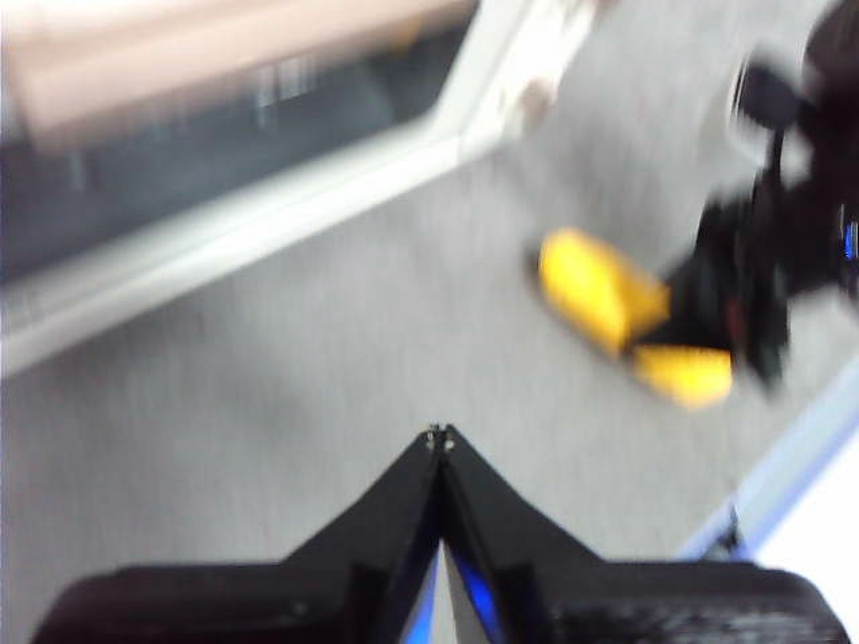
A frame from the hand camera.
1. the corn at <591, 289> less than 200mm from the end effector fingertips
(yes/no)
no
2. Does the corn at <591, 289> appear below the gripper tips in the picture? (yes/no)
no
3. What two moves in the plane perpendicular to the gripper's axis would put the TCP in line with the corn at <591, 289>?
right 92mm / down 41mm
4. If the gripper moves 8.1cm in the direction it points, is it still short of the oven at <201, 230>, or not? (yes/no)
yes
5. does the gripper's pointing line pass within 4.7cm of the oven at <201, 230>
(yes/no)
no
